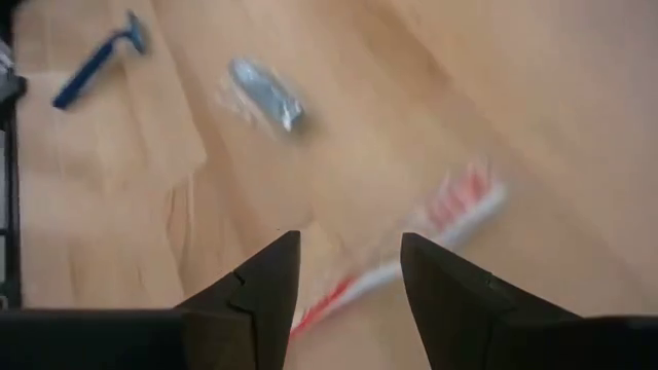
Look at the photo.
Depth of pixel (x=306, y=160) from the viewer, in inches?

7.2

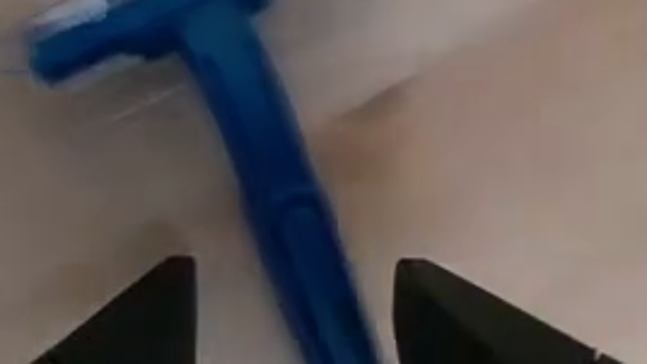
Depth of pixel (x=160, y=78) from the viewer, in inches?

4.1

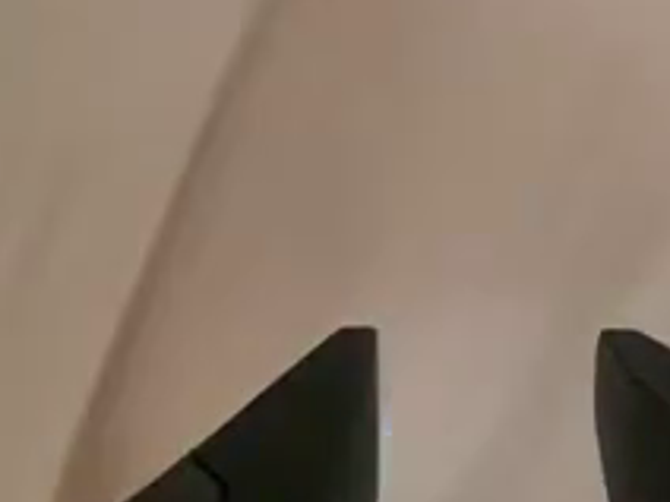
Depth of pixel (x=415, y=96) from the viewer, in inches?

6.5

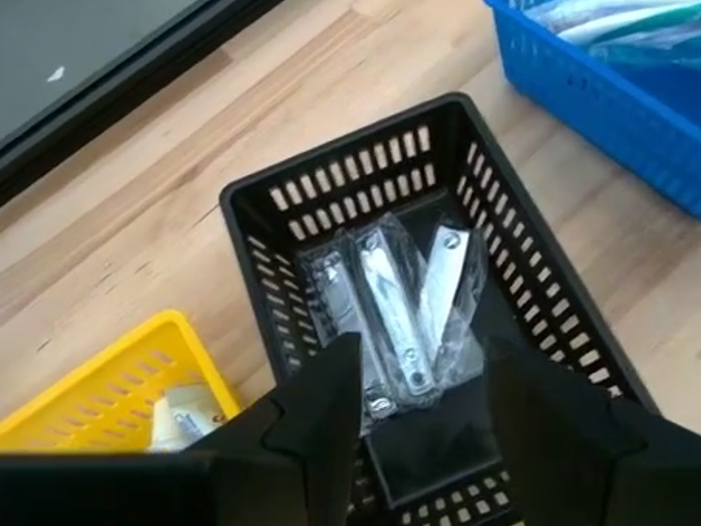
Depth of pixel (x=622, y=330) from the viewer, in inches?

8.3

